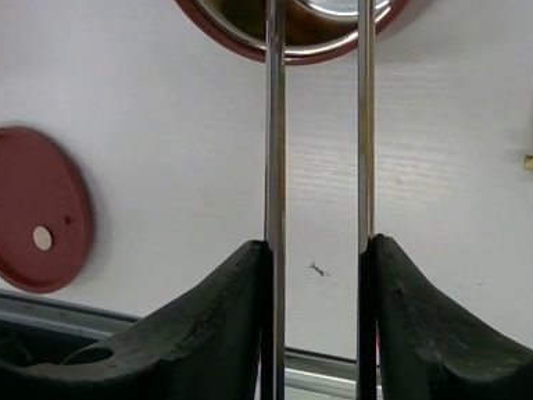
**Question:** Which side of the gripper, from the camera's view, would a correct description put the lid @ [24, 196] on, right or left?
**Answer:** Left

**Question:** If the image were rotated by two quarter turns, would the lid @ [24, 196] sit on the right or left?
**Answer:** Right

